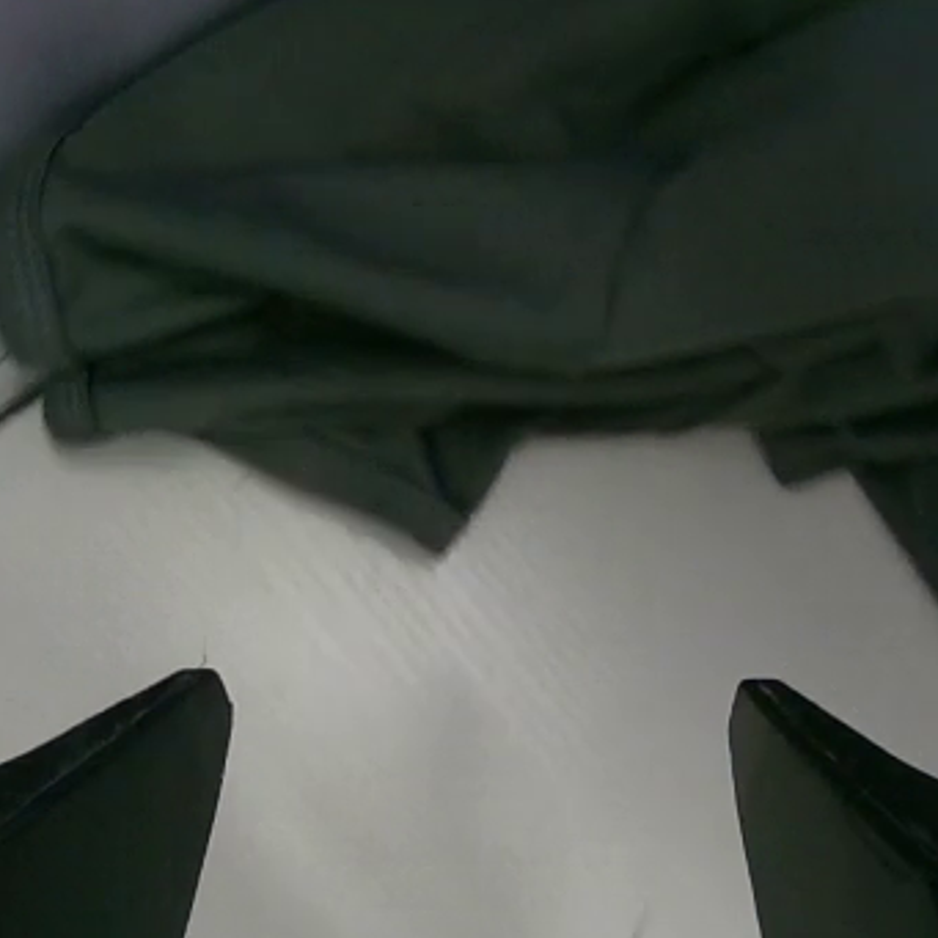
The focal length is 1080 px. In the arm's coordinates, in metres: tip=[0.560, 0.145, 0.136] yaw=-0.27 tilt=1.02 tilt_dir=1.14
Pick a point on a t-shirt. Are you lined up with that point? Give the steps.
T-shirt: pixel (689, 202)
Where the gripper would land if lowered vertically: (364, 698)
Error right in the image ≈ 0.059 m
Error up in the image ≈ 0.106 m
Image right, in the arm's axes = (cos(yaw), sin(yaw)) = (cos(-0.27), sin(-0.27)) = (0.964, -0.267)
Image up, in the arm's axes = (-sin(yaw), cos(yaw)) = (0.267, 0.964)
Move = error right × image right + error up × image up = 0.059 × (0.964, -0.267) + 0.106 × (0.267, 0.964) = (0.085, 0.086) m
New position = tip + move = (0.560, 0.145) + (0.085, 0.086) = (0.645, 0.231) m
Length of the move = √(0.085² + 0.086²) = 0.121 m
Lined up (within 0.02 m)? 0.121 ≥ 0.02, so no
